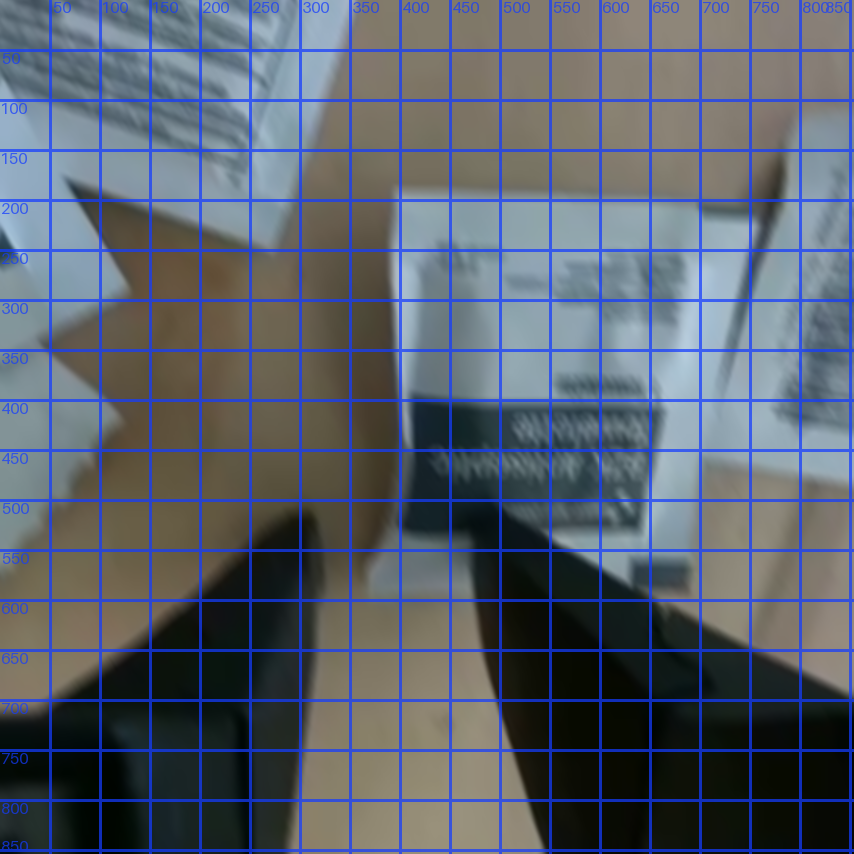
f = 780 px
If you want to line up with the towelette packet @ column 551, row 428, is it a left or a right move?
Right
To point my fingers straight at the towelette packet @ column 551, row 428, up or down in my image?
Up
